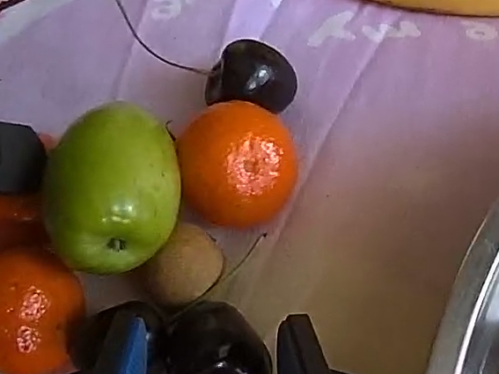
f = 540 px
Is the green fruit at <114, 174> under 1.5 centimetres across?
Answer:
no
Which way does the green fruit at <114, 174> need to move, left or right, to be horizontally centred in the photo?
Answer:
right
